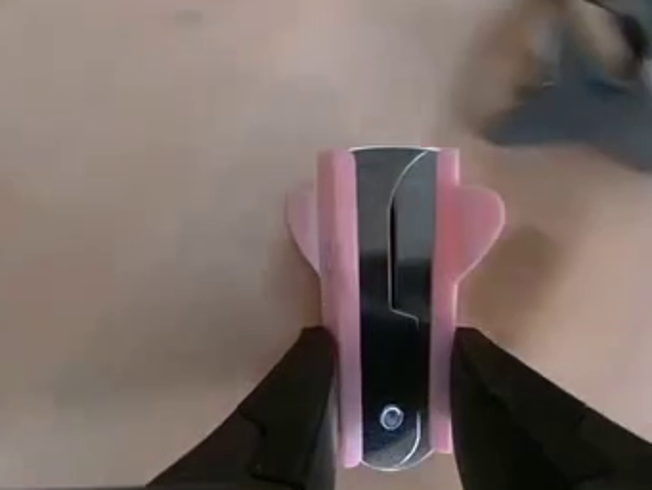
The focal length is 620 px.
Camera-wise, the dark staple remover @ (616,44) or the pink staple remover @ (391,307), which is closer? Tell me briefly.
Looks like the pink staple remover.
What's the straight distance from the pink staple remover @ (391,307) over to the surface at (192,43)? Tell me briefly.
Just about 0.066 metres.
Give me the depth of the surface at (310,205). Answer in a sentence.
The surface at (310,205) sits about 0.111 metres away.
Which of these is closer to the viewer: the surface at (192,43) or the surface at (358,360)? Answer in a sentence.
The surface at (358,360) is closer.
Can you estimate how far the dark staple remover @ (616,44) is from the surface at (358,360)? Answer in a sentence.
They're about 0.090 metres apart.
